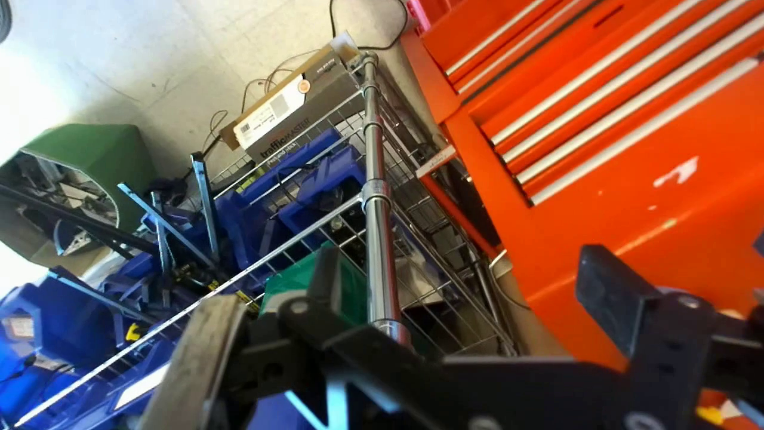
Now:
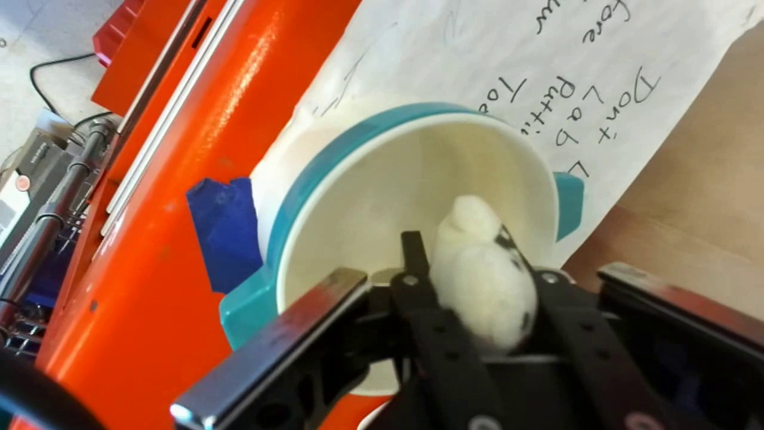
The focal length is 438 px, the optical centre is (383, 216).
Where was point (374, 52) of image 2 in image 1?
out of view
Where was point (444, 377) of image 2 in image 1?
on the gripper
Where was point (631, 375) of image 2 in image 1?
on the gripper
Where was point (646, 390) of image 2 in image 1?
on the gripper
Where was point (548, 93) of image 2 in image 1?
out of view
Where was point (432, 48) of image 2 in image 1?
out of view
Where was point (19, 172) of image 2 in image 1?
[305, 80]
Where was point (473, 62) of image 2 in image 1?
out of view
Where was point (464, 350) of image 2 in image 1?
on the gripper
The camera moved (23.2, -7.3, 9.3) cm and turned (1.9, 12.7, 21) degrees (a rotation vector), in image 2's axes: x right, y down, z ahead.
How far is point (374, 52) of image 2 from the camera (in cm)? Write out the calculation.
Match in image 1: out of view, so can't triangulate
Depth by eye ≈ 19.0 cm
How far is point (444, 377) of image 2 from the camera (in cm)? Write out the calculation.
Match in image 1: it moves with the camera, so can't triangulate
Depth by eye ≈ 8.2 cm
